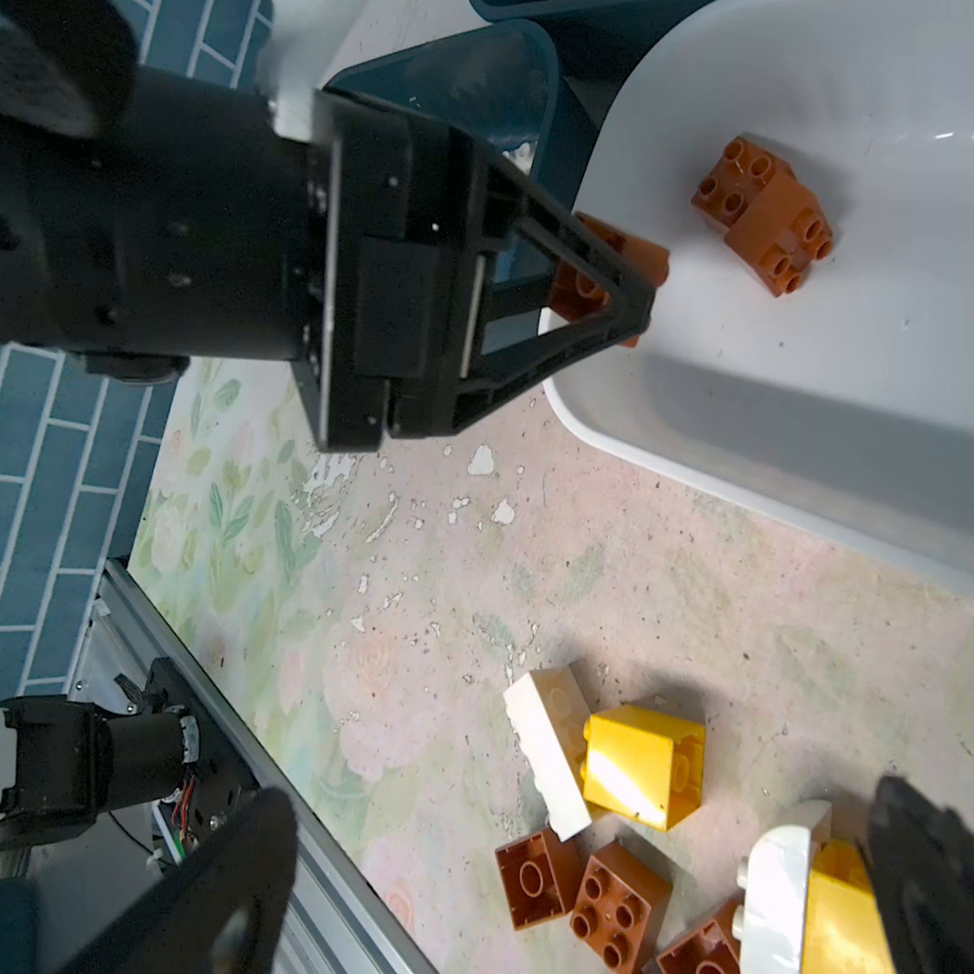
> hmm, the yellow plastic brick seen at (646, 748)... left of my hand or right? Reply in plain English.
That's right.
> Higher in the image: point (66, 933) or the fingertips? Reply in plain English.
In the image, the fingertips appear higher than point (66, 933).
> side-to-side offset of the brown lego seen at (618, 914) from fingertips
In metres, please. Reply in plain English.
Around 0.021 meters right.
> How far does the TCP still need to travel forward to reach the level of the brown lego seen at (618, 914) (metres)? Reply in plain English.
0.076 meters more.
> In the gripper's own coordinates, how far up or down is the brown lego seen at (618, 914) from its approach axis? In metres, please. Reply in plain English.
You'd move 0.167 meters down.
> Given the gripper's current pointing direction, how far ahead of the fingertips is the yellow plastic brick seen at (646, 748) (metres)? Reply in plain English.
Looks like 0.099 meters.
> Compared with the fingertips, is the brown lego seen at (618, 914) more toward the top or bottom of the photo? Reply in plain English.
The brown lego seen at (618, 914) is closer to the bottom edge than the fingertips.
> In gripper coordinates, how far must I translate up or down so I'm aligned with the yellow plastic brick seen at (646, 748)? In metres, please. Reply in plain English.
You'd move 0.105 meters down.
